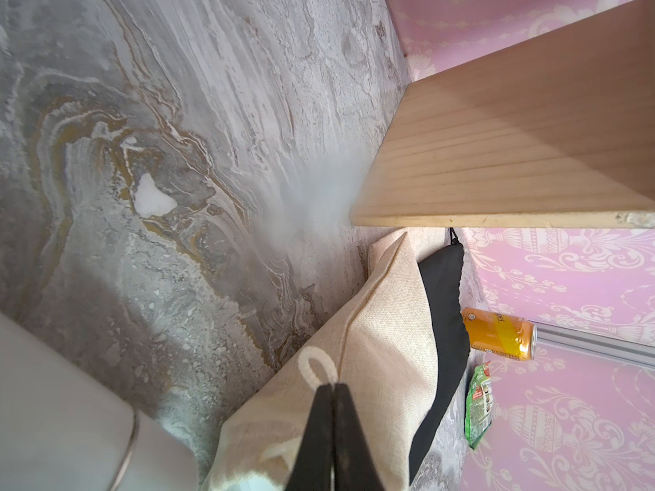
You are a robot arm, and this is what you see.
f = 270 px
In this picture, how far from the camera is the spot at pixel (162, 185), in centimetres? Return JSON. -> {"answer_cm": 15.2}
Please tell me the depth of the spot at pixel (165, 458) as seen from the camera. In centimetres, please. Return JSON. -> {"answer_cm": 11.7}
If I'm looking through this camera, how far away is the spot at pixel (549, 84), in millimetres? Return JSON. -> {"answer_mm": 210}
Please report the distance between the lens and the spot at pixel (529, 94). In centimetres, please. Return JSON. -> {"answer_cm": 21.5}
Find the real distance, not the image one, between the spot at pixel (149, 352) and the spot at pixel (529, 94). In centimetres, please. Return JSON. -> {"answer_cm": 31.4}
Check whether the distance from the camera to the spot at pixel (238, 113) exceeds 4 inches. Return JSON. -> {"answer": true}
